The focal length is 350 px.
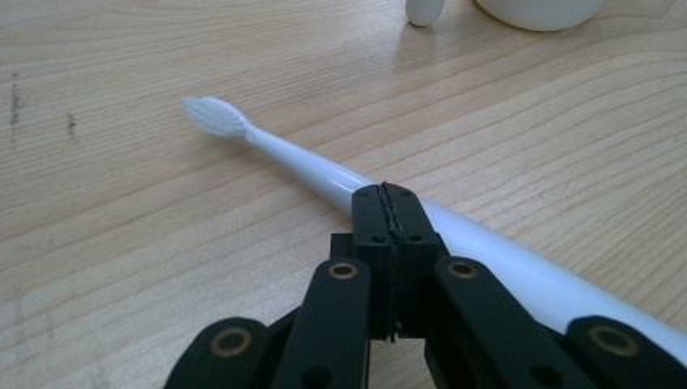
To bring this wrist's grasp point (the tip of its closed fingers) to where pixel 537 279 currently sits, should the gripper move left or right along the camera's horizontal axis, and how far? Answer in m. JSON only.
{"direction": "right", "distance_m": 0.038}

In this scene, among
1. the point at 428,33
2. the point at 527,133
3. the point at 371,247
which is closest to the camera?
the point at 371,247

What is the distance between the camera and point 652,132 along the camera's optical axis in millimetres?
152

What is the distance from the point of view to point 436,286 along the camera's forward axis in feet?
0.232

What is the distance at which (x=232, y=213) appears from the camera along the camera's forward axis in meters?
0.128

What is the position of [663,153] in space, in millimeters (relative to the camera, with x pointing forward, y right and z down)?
(147, 135, -18)

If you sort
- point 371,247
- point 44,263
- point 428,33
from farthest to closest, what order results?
point 428,33 → point 44,263 → point 371,247

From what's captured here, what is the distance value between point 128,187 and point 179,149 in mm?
23

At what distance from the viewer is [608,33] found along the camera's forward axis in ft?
0.586

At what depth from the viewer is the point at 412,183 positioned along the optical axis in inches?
5.36

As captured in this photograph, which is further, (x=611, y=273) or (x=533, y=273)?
(x=611, y=273)

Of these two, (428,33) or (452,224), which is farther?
(428,33)

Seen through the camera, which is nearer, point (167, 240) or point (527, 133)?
point (167, 240)

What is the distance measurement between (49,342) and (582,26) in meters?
0.262

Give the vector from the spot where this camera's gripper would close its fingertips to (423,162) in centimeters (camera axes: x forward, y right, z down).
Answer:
(2.7, 2.2, -2.0)

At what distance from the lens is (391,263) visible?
0.254 feet

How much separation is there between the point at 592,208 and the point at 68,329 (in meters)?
0.187

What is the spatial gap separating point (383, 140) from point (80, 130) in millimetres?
123

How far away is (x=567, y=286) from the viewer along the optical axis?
85mm

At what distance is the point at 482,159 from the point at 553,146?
0.033 metres

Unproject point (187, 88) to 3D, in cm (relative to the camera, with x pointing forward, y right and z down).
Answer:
(15.3, -6.8, -4.7)

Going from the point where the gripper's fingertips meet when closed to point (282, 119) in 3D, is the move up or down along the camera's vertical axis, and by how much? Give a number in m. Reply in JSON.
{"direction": "up", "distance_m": 0.039}

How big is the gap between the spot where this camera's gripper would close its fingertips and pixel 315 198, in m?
0.028

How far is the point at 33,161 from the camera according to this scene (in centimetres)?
13.5

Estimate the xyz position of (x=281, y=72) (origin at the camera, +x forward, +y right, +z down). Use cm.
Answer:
(15.9, -2.8, -5.6)

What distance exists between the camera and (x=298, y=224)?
0.127m

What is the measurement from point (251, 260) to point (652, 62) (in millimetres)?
208
